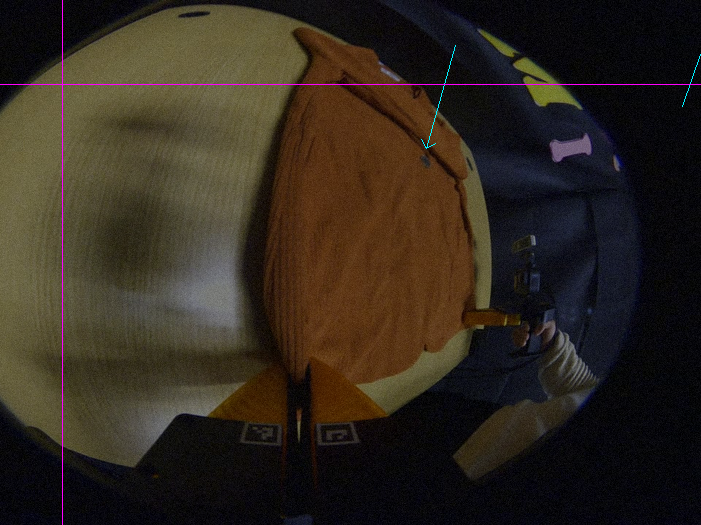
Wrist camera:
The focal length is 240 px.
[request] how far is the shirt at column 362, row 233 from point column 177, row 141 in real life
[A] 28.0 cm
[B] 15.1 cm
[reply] [B]
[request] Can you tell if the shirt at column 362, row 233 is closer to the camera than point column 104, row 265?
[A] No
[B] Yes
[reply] [A]
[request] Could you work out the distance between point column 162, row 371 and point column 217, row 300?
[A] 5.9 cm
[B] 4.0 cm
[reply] [A]
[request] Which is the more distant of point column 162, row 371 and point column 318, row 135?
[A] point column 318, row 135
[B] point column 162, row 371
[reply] [A]
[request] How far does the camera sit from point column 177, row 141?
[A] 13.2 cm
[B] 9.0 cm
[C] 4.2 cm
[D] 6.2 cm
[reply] [B]
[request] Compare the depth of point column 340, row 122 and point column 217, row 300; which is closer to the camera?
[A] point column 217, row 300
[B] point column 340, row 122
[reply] [A]
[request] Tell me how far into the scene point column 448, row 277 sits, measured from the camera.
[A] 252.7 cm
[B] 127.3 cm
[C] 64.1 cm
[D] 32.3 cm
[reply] [D]
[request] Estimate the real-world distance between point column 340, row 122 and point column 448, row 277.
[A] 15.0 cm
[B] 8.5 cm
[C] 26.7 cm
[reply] [C]
